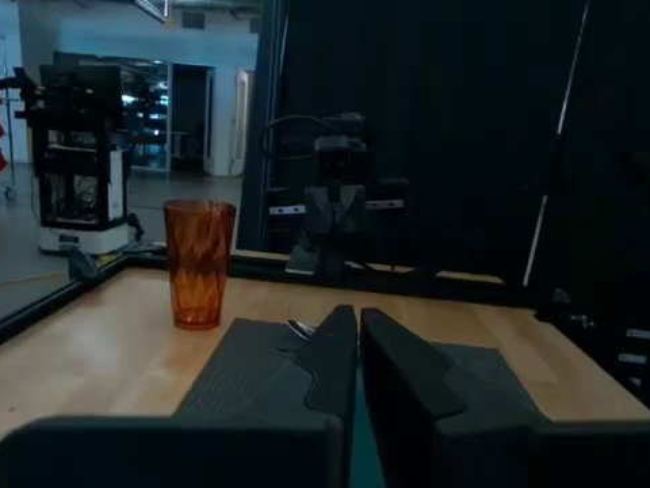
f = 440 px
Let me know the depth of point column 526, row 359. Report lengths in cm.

around 57.6 cm

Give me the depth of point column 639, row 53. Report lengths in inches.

around 35.2 in

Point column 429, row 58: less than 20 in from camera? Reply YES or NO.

NO

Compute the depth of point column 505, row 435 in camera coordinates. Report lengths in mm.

around 40 mm

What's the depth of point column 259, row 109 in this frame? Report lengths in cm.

around 101.9 cm

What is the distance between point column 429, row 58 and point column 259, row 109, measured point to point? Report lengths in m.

around 0.403 m

